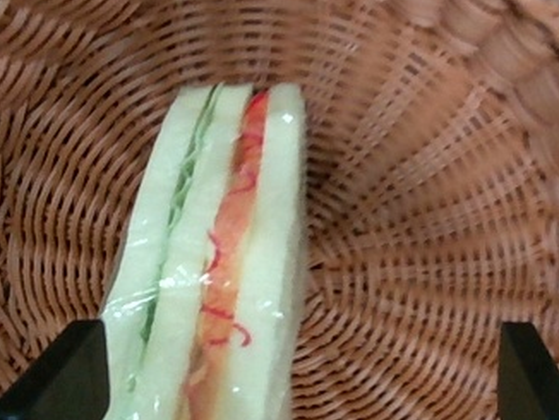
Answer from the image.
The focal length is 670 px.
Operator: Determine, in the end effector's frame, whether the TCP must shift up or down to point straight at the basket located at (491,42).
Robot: Move the gripper up.
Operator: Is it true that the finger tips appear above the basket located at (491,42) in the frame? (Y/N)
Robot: N.
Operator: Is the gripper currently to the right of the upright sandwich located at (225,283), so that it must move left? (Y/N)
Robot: Y
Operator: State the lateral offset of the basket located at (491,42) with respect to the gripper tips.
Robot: Probably 0.058 m right.
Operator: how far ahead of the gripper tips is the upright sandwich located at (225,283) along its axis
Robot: 0.025 m along the approach axis.
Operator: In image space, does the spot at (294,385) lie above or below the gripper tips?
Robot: In the picture, the spot at (294,385) is below the gripper tips.
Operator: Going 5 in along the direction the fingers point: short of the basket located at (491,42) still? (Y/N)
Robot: N
